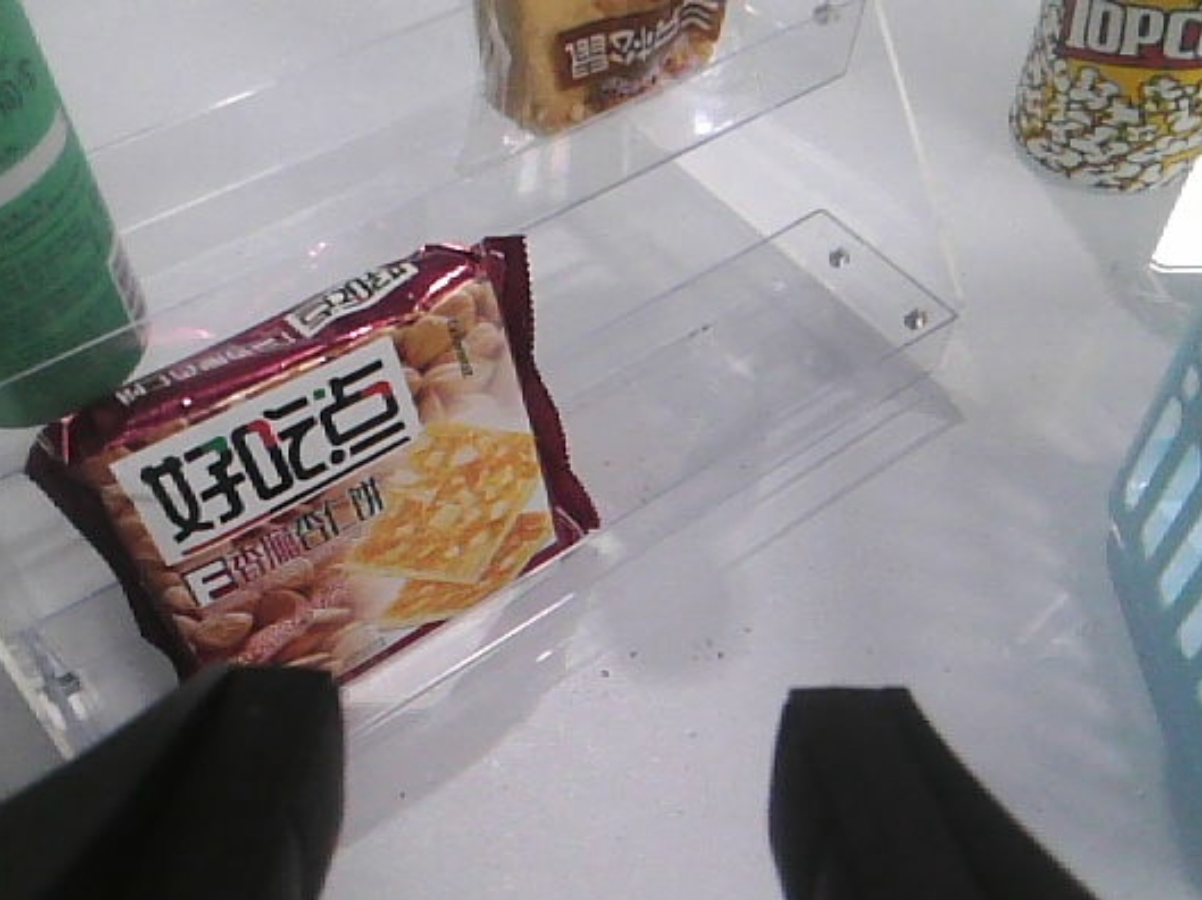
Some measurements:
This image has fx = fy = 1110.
### farther from camera: the dark red snack packet near 312,489 or the popcorn cup near 1121,78?
The popcorn cup sits farther back.

### Would the dark red snack packet near 312,489 make it through a 200 millimetres-wide passage?
yes

